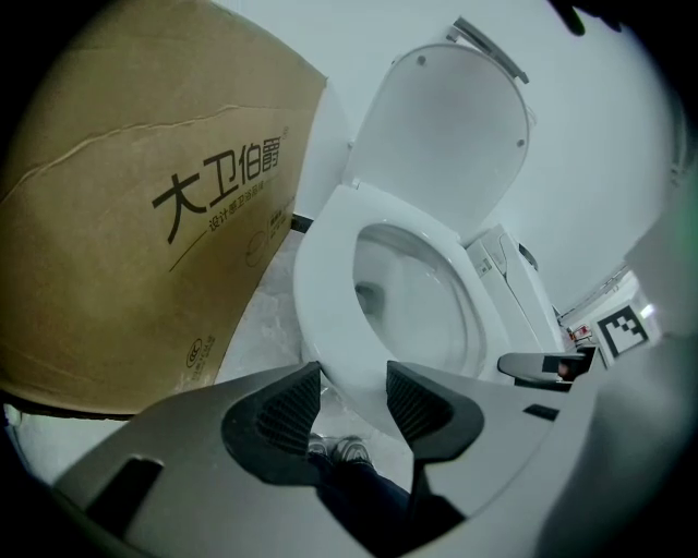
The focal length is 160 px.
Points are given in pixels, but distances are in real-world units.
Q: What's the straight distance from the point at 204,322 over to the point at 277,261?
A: 429 millimeters
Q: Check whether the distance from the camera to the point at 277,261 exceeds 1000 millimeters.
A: no
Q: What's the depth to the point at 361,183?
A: 327 millimeters
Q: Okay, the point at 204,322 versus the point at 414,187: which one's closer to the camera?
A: the point at 204,322
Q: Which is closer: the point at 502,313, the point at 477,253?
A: the point at 502,313
